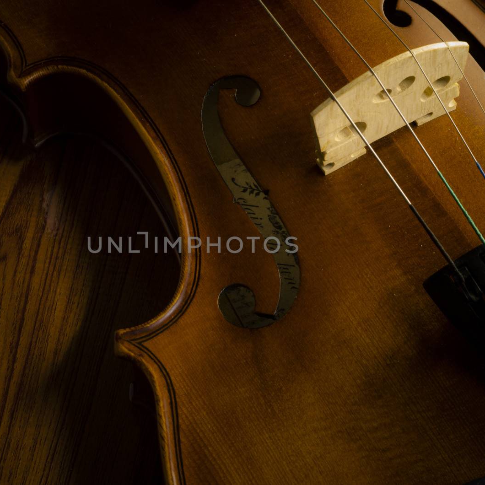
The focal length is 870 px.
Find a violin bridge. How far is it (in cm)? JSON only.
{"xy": [381, 106], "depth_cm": 19.5}
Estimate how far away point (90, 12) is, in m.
0.225
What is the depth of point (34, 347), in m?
0.242
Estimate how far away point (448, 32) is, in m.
0.220
